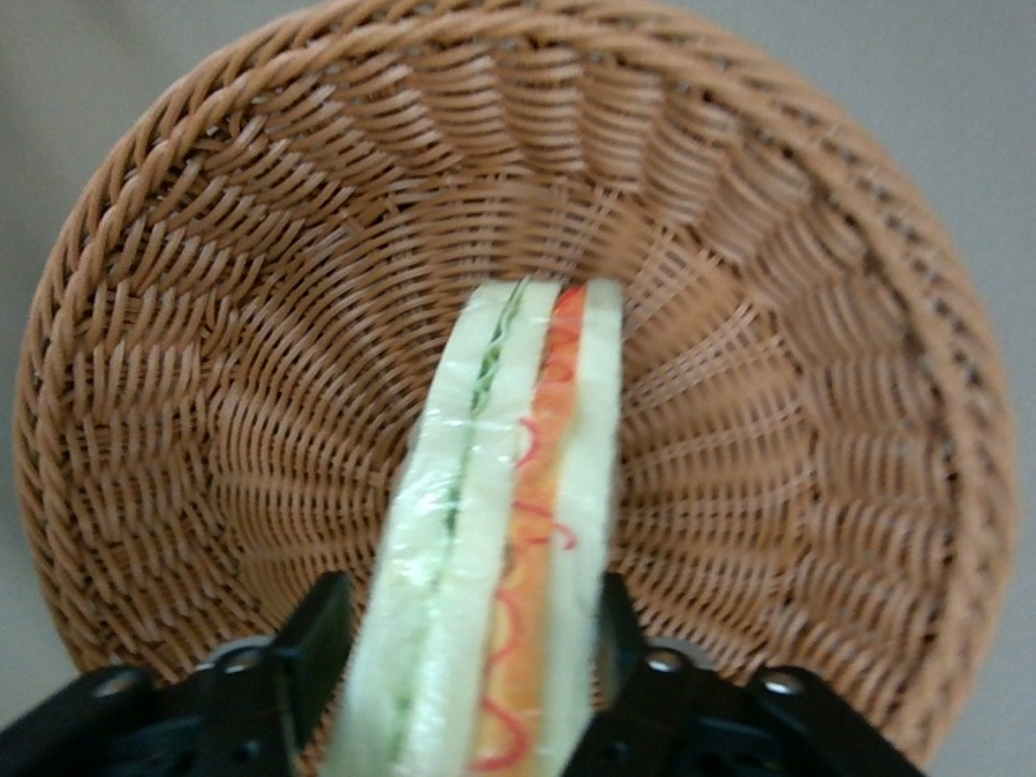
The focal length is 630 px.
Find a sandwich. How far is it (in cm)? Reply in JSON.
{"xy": [509, 520], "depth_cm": 14.1}
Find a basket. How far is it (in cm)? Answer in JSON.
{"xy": [211, 407], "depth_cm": 23.5}
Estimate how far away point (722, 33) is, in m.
0.148
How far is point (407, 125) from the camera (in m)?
0.187
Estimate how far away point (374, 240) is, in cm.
21.2
